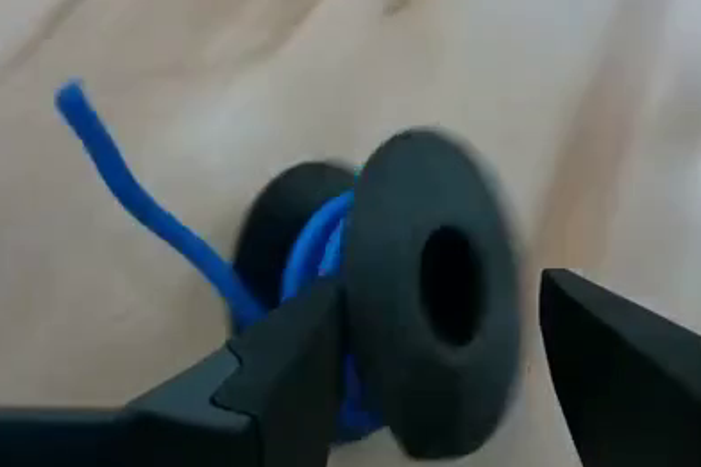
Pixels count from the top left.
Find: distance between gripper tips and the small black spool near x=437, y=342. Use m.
0.009 m.
